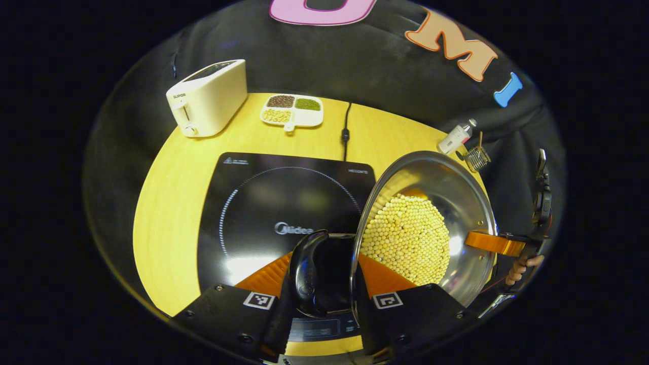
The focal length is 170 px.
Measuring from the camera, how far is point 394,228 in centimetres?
17.5

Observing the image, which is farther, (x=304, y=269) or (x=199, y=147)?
(x=199, y=147)

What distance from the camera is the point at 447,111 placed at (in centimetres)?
43.5

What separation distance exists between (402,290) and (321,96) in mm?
556

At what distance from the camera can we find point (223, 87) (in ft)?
0.739

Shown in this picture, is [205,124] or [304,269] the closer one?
[304,269]

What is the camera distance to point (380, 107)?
49.0 cm

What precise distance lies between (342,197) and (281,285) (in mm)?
170

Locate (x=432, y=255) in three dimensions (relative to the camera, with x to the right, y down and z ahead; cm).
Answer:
(14.9, 11.0, 16.8)

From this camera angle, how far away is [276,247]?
177 mm

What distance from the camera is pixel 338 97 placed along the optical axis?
1.501ft

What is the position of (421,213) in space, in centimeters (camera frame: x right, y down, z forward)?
(13.4, 4.5, 19.4)

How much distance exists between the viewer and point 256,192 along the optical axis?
206 millimetres

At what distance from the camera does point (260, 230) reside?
7.17 inches

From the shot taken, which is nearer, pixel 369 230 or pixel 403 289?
pixel 403 289

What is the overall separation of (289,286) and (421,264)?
16.8cm

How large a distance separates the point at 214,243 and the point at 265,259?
0.071 metres

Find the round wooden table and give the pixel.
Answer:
[167, 203]
